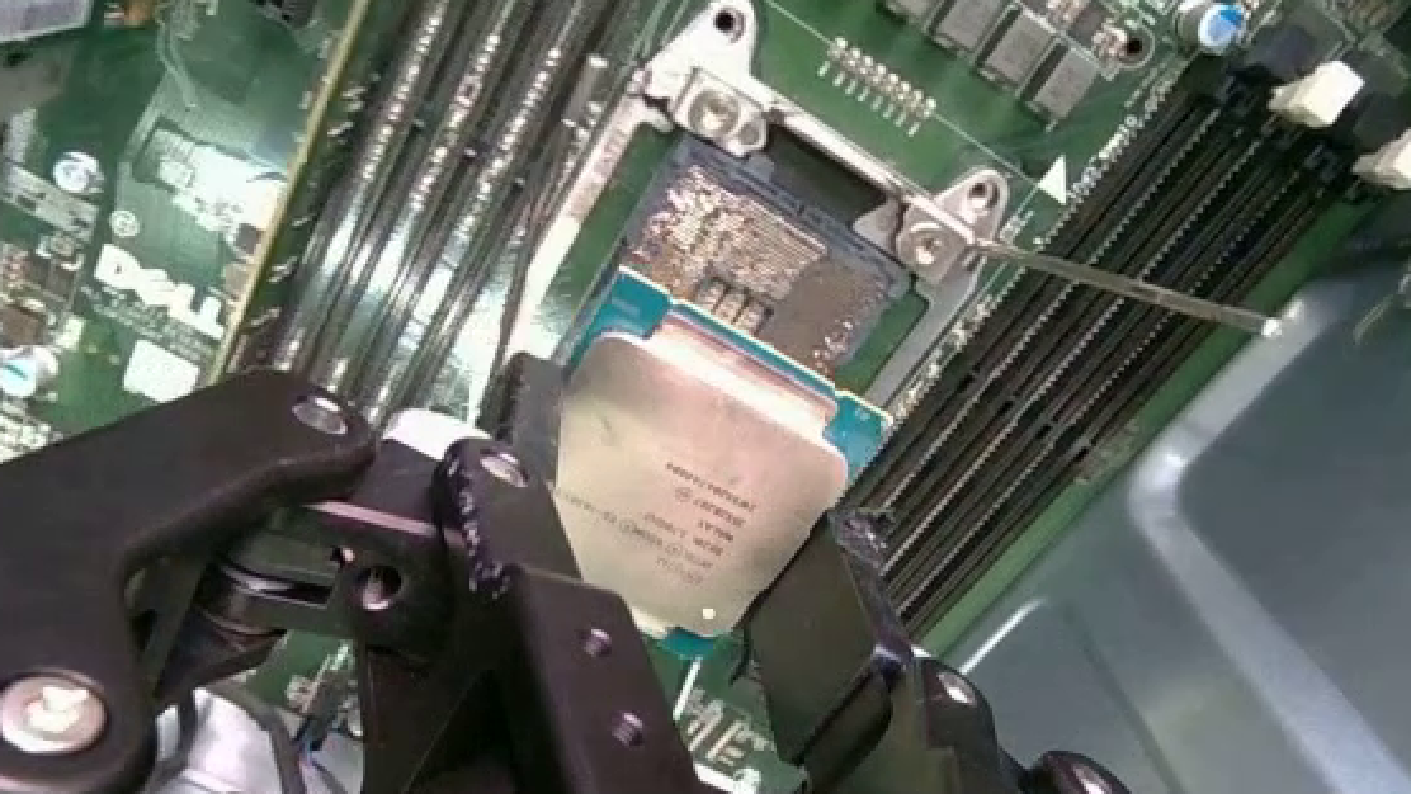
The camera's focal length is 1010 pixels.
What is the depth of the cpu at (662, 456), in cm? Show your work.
Actual size ~ 4.3 cm
Endpoints: (561, 392), (802, 544)
Apparent size = sqrt((802 - 561)**2 + (544 - 392)**2) = 285 px
Distance from the camera = focal length * actual size / apparent size = 1010 * 4.3 / 285 = 15.2 cm
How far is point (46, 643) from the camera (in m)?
0.064
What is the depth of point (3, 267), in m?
0.200
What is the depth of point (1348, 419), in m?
0.175
